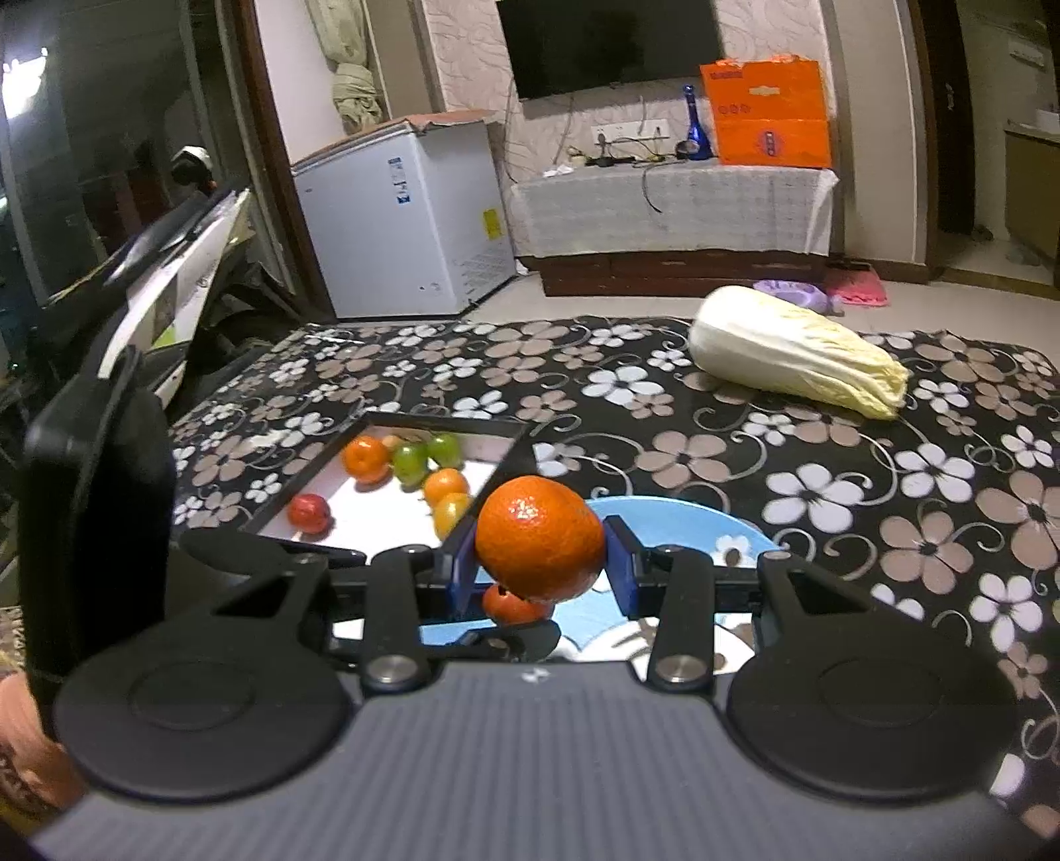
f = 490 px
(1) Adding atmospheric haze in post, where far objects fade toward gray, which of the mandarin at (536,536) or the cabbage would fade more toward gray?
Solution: the cabbage
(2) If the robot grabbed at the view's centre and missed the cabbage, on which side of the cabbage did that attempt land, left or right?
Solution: left
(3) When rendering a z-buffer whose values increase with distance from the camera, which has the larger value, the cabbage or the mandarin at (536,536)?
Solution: the cabbage
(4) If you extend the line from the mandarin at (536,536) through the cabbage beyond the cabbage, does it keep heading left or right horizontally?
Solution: right
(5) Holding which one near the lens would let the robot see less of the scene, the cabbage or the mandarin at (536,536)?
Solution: the cabbage
